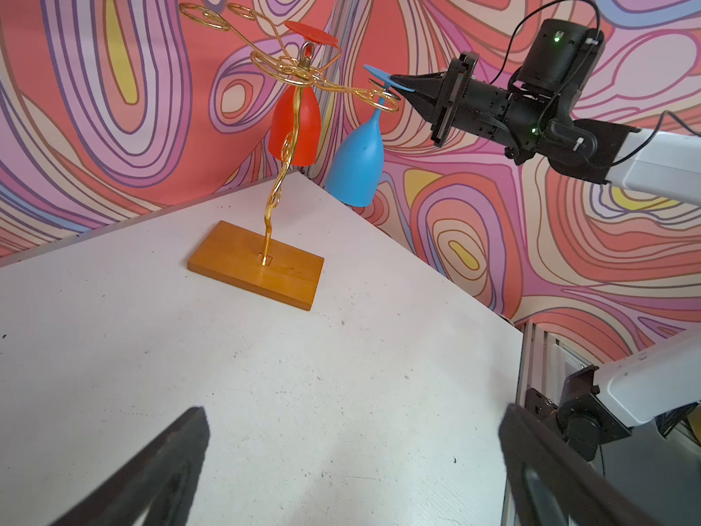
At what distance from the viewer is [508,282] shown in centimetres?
71.3

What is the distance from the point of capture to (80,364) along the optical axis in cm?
34.7

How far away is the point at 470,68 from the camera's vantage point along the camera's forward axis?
1.128ft

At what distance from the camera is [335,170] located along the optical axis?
1.480ft

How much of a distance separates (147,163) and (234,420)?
0.439 m

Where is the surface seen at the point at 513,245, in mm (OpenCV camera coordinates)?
(372, -37, 674)

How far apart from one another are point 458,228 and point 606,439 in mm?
455

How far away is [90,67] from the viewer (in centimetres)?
39.2

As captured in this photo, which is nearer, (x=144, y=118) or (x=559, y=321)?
(x=144, y=118)

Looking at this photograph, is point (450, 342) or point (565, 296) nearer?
point (450, 342)

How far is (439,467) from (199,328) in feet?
1.255

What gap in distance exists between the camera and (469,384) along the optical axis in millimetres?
524

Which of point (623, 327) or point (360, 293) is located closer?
point (360, 293)

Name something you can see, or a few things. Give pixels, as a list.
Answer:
- blue wine glass (356, 155)

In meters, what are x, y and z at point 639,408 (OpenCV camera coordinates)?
(0.348, 0.163, 0.357)

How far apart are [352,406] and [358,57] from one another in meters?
0.712

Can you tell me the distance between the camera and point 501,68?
557 millimetres

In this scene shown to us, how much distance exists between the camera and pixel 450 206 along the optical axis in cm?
71.7
